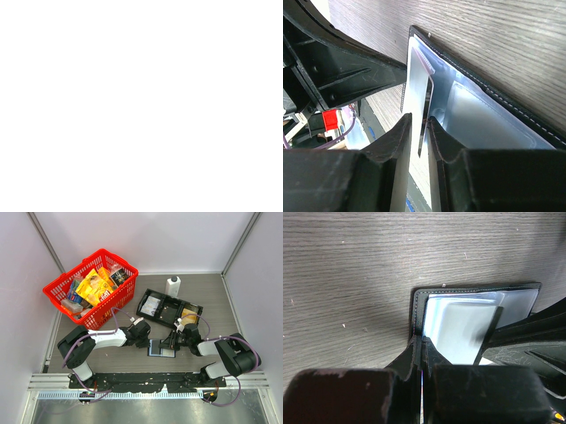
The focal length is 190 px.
In the approach direction, what's the distance between the fingertips and the thin light blue credit card at (420, 90)?
1.7cm
Say whether the holder at (500, 124) is less than 3cm from the pincer tips. True or false?
false
